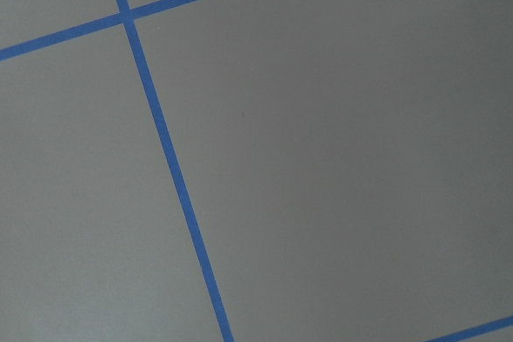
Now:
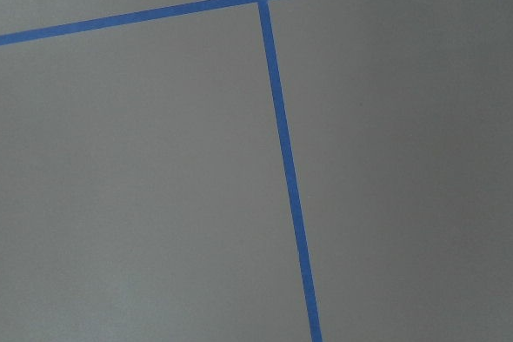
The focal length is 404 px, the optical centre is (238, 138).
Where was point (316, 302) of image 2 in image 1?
[225, 310]
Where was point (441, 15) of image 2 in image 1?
[311, 12]
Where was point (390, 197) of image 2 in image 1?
[283, 201]
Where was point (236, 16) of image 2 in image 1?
[102, 41]
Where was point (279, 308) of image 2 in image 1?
[190, 321]
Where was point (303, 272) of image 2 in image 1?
[209, 285]
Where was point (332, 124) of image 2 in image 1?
[217, 138]
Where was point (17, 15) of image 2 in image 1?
out of view
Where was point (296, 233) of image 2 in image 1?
[197, 249]
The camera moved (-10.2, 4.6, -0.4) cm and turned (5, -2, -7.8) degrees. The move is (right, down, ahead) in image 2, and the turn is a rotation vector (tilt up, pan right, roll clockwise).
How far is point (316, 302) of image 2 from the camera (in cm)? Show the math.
Same point in image 1: (225, 310)
Lens distortion: small
Corrected for the turn = (225, 310) rotated by (-5, 2, 7.8) degrees = (212, 350)
Parallax in x = 212 − 316 = -104 px
Pixels from centre = 212 − 238 = -26 px
Depth = (focal length × move right − pixels from centre × move ahead) ÷ parallax = (404 × (-10.2) − (-26) × (-0.4)) ÷ (-104) = (-4120.8 − 10.4) ÷ (-104) = -4131.2 ÷ (-104) = 39.7 cm
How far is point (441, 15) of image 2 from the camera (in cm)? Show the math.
Same point in image 1: (311, 12)
Lens distortion: small
Corrected for the turn = (311, 12) rotated by (-5, 2, 7.8) degrees = (338, 61)
Parallax in x = 338 − 441 = -103 px
Pixels from centre = 338 − 238 = 100 px
Depth = (focal length × move right − pixels from centre × move ahead) ÷ parallax = (404 × (-10.2) − 100 × (-0.4)) ÷ (-103) = (-4120.8 − (-40)) ÷ (-103) = -4080.8 ÷ (-103) = 39.6 cm
